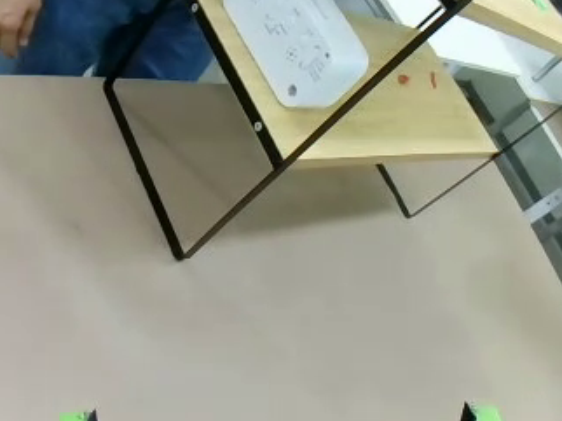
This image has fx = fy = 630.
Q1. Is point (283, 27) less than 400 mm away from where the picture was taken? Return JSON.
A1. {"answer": false}

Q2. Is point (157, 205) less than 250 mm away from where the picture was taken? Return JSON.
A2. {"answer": false}

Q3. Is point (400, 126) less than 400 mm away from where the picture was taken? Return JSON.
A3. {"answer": false}

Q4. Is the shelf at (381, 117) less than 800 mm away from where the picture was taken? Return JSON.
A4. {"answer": true}

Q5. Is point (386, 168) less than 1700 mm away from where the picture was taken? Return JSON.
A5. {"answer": true}

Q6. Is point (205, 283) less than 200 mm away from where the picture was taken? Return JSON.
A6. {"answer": false}

